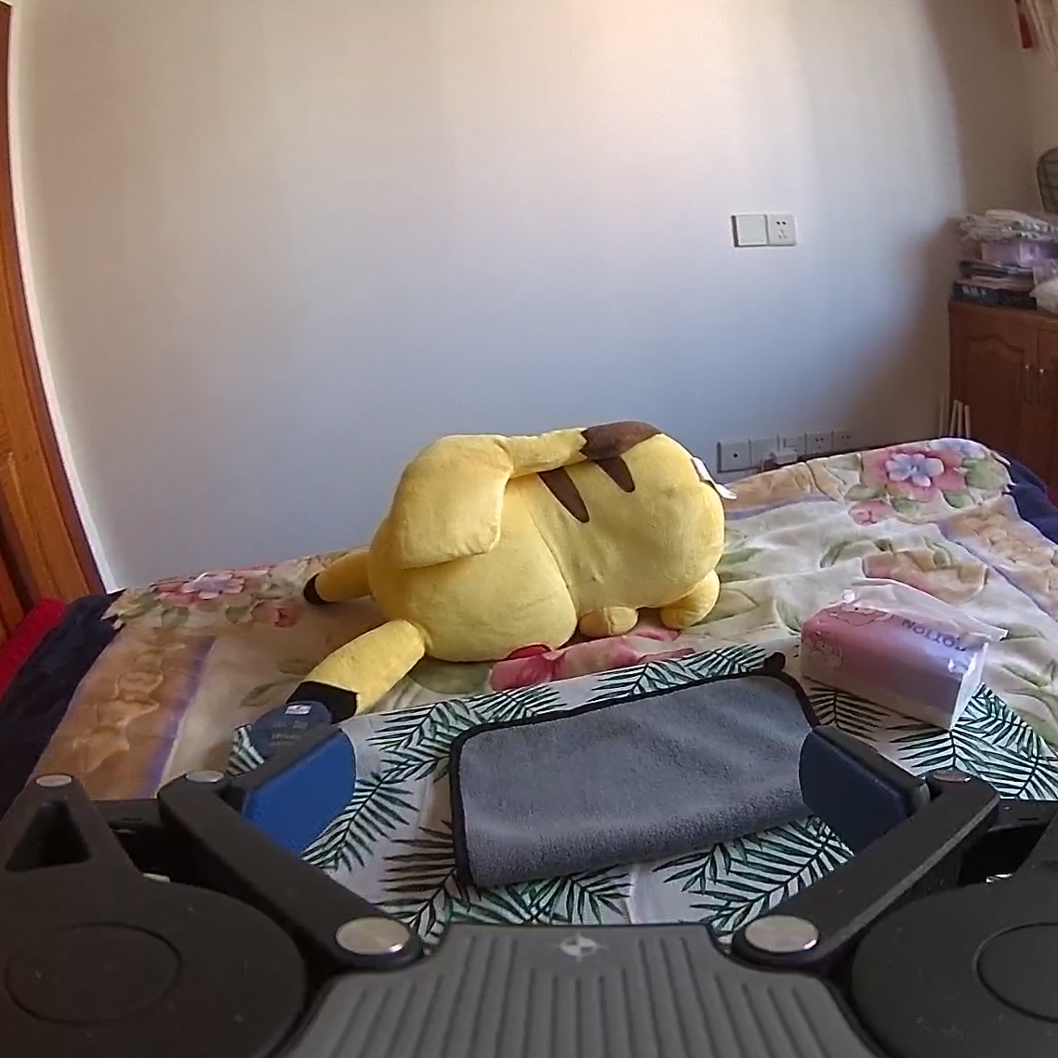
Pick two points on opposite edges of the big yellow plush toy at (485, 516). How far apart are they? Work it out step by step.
True size: about 22.8 cm
Edge pixels: (464, 436), (521, 647)
Size in the image = sqrt((521 - 464)^2 + (647 - 436)^2) = 219 px
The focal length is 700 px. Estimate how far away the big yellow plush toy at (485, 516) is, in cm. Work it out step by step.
Depth = focal length * true size / size in the image = 700 * 22.8 / 219 = 72.9 cm
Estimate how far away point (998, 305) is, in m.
1.532
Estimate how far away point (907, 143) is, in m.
1.504
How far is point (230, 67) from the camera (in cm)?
119.3
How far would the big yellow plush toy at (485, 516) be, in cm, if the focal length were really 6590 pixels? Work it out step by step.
Depth = focal length * true size / size in the image = 6590 * 22.8 / 219 = 686.1 cm
